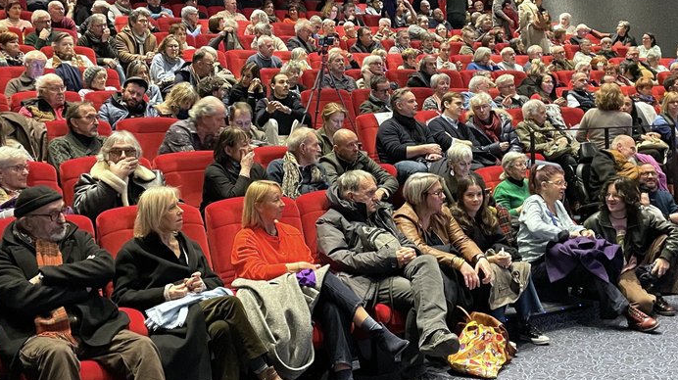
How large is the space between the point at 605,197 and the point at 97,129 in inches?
97.2

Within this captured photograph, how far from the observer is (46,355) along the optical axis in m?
2.24

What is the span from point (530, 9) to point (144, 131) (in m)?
5.68

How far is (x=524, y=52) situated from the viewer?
331 inches

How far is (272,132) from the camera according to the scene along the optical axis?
15.8ft

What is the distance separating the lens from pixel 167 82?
5256 millimetres

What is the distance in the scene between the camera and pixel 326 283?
112 inches

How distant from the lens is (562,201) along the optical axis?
447 cm

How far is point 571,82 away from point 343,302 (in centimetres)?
441

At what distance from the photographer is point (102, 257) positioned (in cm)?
250

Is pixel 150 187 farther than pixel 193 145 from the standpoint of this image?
No

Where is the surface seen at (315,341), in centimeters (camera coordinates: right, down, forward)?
(-8, 51, 279)

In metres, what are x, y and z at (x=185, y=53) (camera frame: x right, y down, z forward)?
(-1.13, -1.01, 6.01)

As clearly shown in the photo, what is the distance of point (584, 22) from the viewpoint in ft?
38.1

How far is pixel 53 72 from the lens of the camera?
15.8ft

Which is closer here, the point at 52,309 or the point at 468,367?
the point at 52,309

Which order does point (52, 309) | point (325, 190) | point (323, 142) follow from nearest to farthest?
1. point (52, 309)
2. point (325, 190)
3. point (323, 142)

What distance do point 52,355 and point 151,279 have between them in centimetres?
50

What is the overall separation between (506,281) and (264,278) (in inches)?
40.2

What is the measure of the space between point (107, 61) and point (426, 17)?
205 inches

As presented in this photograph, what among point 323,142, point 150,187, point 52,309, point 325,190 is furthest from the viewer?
point 323,142

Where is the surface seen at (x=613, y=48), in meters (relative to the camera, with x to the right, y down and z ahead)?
(3.17, -1.63, 9.26)

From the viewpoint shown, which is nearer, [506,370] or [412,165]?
[506,370]
